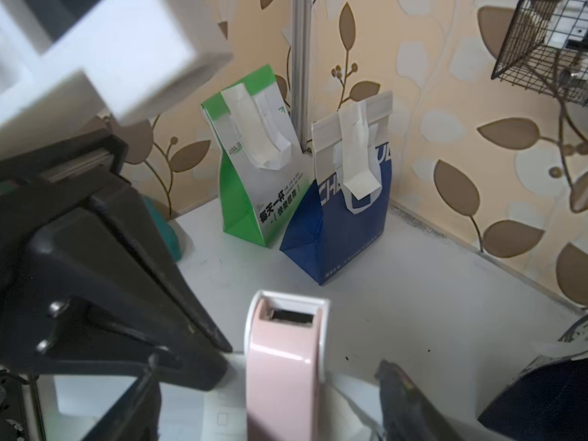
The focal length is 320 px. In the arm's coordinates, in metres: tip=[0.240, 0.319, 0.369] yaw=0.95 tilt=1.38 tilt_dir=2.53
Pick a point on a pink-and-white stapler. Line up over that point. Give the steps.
Pink-and-white stapler: at (283, 384)
Where the gripper would land: (269, 408)
Error right in the image ~ 0.006 m
Error up in the image ~ 0.004 m
Image right, in the arm's axes = (cos(yaw), sin(yaw)) = (cos(0.95), sin(0.95)) = (0.582, 0.813)
Image up, in the arm's axes = (-sin(yaw), cos(yaw)) = (-0.813, 0.582)
Move = error right * image right + error up * image up = 0.006 * (0.582, 0.813) + 0.004 * (-0.813, 0.582) = (0.000, 0.007) m
New position = tip + move = (0.240, 0.319) + (0.000, 0.007) = (0.240, 0.326) m
Distance to move = sqrt(0.000**2 + 0.007**2) = 0.007 m
Lined up before the move (within 0.02 m)? 0.007 < 0.02, so yes
